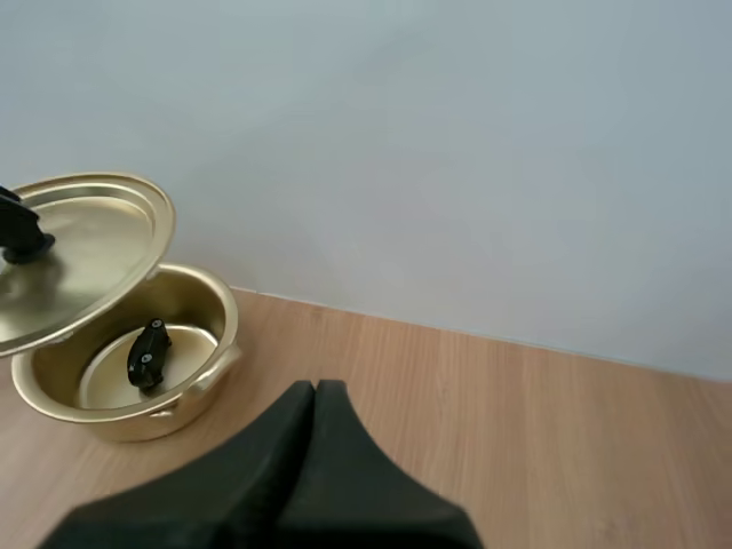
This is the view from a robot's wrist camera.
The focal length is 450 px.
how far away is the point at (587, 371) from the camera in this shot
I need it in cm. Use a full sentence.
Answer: The point at (587, 371) has a depth from the camera of 36.7 cm.
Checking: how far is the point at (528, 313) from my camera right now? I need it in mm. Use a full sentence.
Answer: Along the camera's viewing axis, the point at (528, 313) is 398 mm out.
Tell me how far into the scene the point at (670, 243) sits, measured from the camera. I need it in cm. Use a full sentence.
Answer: The point at (670, 243) lies at roughly 31.4 cm from the camera.
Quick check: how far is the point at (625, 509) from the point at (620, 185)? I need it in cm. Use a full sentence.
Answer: The distance from the point at (625, 509) to the point at (620, 185) is 21.7 cm.
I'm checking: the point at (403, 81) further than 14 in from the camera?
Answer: No
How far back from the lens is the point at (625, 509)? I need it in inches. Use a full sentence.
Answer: The point at (625, 509) has a depth from the camera of 11.6 in.
